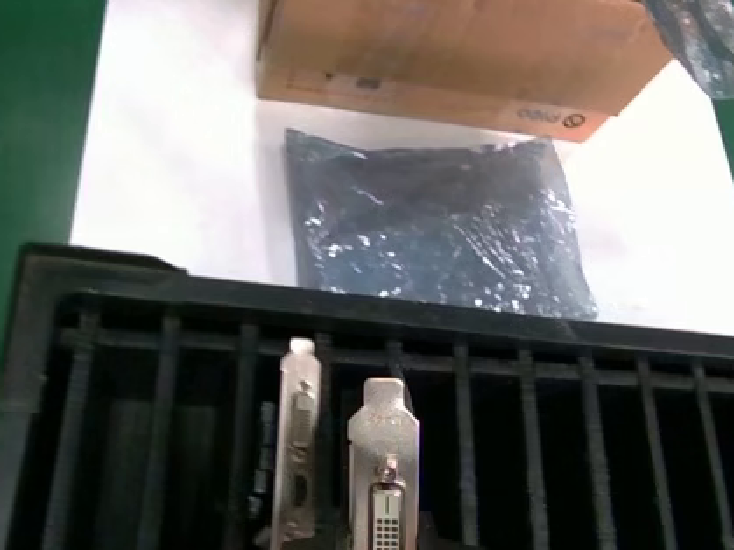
### What's the distance from my viewpoint to pixel (13, 316)?
28.3 cm

### What's the distance from my viewpoint to pixel (692, 137)?
68.6 cm

### What's the distance from my viewpoint to pixel (545, 298)?
51.8 cm

### What's the distance from my viewpoint to pixel (416, 156)?
55.6 cm

### What's the distance from my viewpoint to pixel (591, 484)?
35.2 cm

